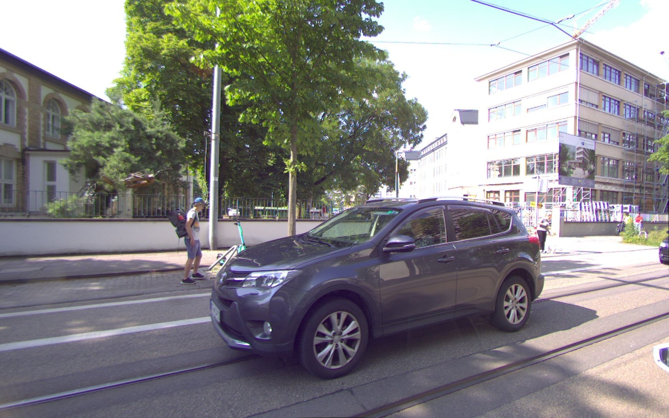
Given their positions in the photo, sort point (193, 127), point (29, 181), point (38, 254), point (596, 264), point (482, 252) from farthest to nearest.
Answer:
point (193, 127), point (29, 181), point (596, 264), point (38, 254), point (482, 252)

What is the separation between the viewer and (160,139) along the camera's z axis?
15978 mm

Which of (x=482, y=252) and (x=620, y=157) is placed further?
(x=620, y=157)

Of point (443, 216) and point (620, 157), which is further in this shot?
point (620, 157)

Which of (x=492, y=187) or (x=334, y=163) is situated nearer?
(x=334, y=163)

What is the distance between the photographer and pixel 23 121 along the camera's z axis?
16867mm

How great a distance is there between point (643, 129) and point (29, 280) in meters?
68.7

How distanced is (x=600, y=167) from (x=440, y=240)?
53854 mm

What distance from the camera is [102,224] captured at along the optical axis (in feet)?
33.6

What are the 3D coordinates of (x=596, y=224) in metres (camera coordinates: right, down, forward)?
(19.23, 0.92, 25.44)

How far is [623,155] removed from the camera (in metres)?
47.3

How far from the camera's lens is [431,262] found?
142 inches

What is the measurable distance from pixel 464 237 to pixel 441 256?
61 cm

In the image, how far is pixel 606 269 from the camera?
30.3 feet

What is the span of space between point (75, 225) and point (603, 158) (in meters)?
55.9

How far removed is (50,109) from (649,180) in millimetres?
66240

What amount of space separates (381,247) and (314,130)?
6.55 m

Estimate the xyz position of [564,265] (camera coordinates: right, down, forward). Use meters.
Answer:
(6.39, 1.47, 9.62)

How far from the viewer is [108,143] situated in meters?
13.9

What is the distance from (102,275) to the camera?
777 centimetres

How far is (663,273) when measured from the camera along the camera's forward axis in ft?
28.7

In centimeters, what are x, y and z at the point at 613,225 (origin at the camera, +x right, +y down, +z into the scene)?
(2033, 97, 2525)

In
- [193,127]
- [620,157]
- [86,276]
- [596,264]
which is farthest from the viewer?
[620,157]
